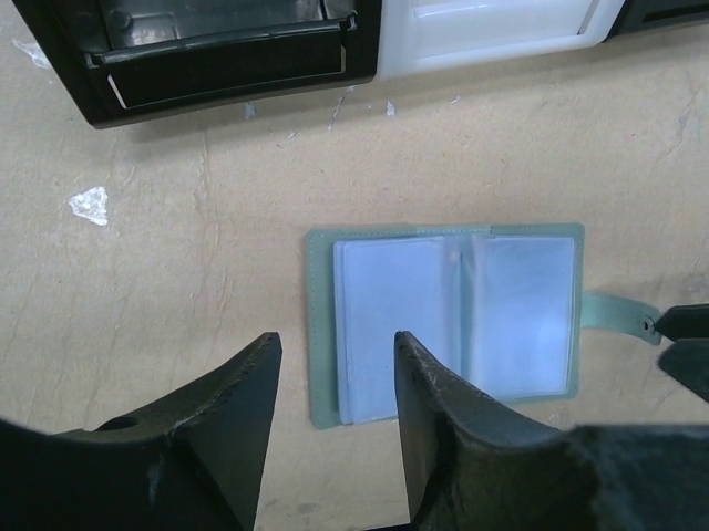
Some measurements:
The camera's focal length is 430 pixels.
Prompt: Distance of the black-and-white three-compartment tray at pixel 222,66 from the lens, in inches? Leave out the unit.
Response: 6.6

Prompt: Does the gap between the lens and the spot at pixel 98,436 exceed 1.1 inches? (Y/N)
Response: Y.

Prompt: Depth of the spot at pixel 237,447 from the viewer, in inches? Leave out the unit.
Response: 3.7

